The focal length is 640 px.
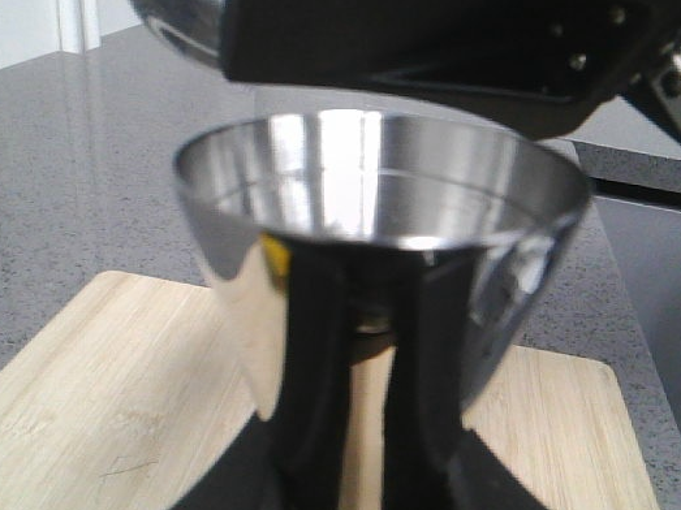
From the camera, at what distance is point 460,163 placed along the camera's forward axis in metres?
0.110

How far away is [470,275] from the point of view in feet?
0.201

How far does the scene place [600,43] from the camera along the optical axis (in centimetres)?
11.3

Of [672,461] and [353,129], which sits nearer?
[353,129]

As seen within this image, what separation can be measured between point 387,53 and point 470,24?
0.016 metres

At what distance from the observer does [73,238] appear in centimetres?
42.3

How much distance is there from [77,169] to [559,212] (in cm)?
49.0

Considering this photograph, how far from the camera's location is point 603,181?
2.483ft

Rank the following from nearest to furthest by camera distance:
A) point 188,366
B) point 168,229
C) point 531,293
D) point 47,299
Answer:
point 531,293 < point 188,366 < point 47,299 < point 168,229

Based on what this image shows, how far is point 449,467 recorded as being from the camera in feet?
0.270

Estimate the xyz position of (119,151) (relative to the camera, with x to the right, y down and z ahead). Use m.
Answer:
(-0.190, -0.089, 0.557)

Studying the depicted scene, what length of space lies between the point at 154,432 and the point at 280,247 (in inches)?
8.91

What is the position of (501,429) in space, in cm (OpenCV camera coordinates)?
(7.1, 7.7, 28.4)

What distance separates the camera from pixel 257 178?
0.106m

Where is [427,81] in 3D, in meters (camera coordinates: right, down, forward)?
(0.016, -0.031, 0.114)

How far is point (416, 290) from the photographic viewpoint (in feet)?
0.198

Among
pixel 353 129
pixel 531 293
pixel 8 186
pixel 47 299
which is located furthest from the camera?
pixel 8 186

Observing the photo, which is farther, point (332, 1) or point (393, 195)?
point (393, 195)

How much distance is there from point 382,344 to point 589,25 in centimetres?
8.0

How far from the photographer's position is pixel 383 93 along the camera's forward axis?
11.3cm

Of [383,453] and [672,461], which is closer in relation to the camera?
[383,453]

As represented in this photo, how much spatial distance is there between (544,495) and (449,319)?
0.730 ft
